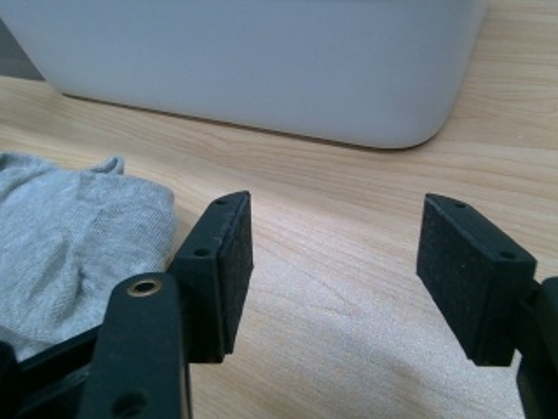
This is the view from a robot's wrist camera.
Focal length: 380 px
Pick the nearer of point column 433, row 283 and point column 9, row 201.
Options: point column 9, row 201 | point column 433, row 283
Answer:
point column 433, row 283
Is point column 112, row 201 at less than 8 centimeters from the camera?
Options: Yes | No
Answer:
No
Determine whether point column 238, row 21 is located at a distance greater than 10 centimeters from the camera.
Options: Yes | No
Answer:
Yes
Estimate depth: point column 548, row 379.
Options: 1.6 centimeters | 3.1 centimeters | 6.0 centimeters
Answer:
6.0 centimeters
